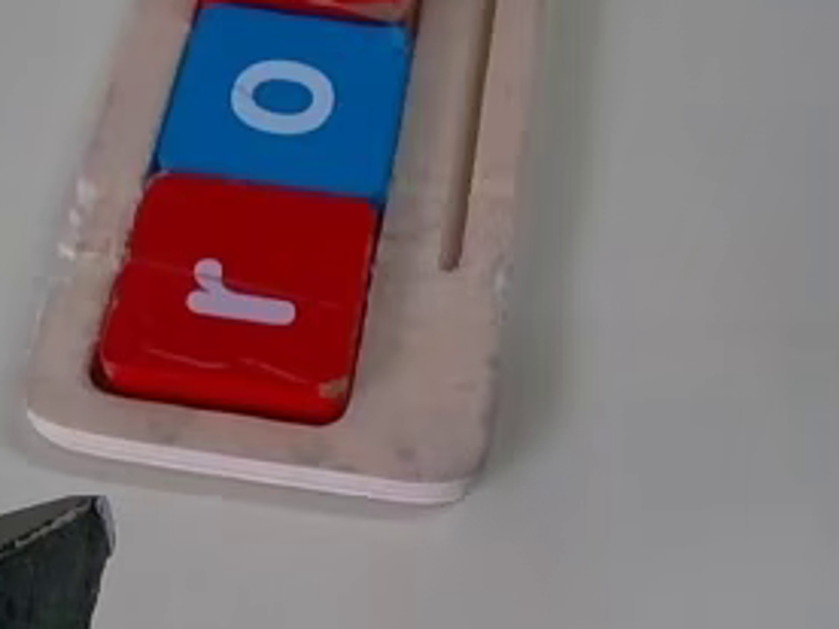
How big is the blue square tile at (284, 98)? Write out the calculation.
Real span ≈ 3.1 cm
Edge pixels: (177, 82), (400, 116)
Span in pixels = √((400 - 177)² + (116 - 82)²) = 226 px
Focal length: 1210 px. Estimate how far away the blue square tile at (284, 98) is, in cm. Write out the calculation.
Distance from the camera = focal length · real span / span in pixels = 1210 · 3.1 / 226 = 16.6 cm
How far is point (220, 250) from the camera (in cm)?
15.4
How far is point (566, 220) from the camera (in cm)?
17.1
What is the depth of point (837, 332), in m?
0.167
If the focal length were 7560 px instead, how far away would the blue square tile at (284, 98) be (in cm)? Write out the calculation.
Distance from the camera = focal length · real span / span in pixels = 7560 · 3.1 / 226 = 103.7 cm
